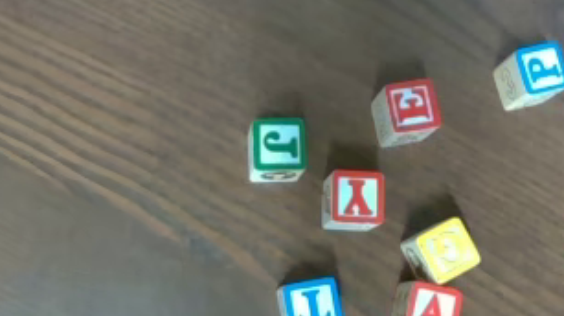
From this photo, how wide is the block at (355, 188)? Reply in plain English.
In reality, the block at (355, 188) is 0.04 metres wide.
